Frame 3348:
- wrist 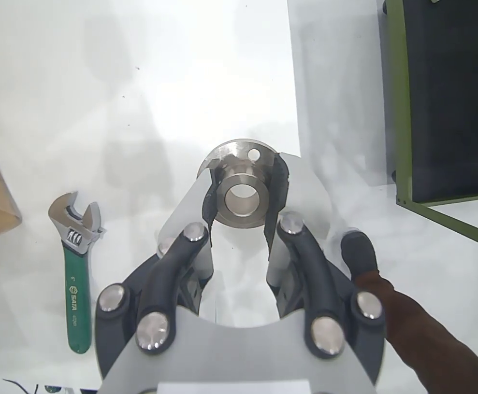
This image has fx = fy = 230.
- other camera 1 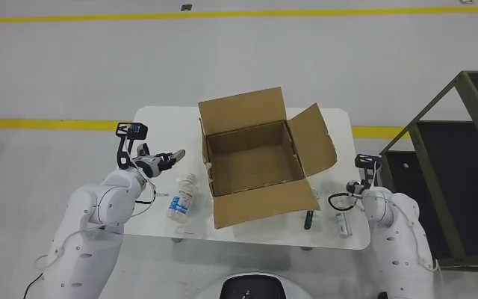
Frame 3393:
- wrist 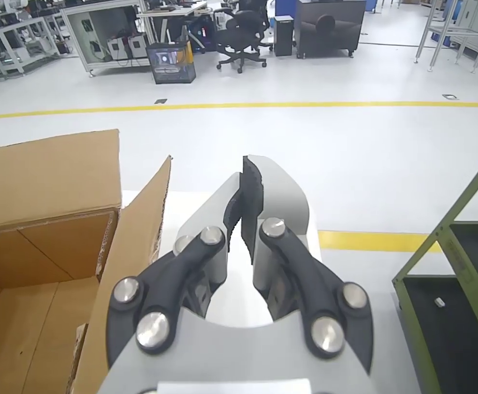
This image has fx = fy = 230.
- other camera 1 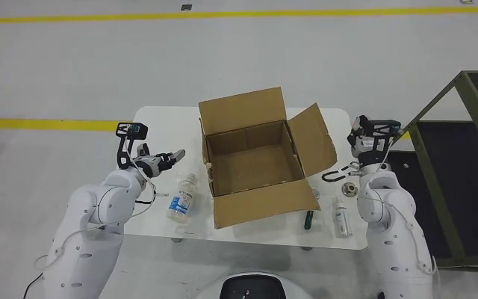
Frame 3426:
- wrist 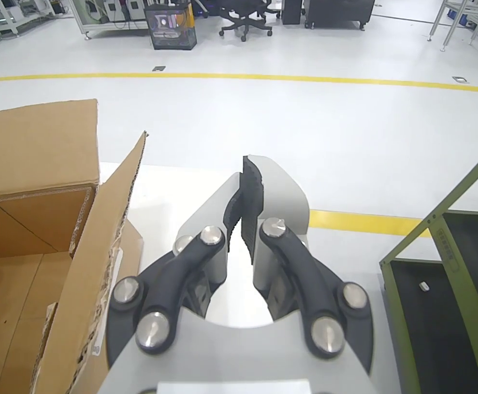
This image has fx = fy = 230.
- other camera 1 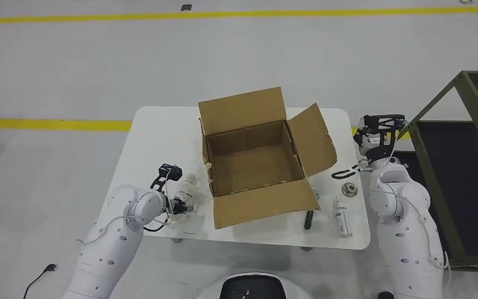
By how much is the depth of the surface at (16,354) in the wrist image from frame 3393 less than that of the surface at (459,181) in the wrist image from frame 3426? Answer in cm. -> 90.5 centimeters
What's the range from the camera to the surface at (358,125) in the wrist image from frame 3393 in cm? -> approx. 187.4 centimeters
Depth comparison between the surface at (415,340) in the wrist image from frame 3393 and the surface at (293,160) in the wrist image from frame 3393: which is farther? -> the surface at (293,160) in the wrist image from frame 3393
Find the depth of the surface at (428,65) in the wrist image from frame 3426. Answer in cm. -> approx. 218.3 centimeters
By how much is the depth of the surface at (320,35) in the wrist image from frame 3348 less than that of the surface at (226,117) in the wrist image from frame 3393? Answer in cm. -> 144.2 centimeters
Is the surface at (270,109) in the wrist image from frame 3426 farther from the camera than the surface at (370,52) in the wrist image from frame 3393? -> no
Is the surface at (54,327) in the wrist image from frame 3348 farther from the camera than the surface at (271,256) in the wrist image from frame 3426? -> yes
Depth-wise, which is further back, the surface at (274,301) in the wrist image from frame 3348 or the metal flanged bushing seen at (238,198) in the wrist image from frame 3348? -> the surface at (274,301) in the wrist image from frame 3348
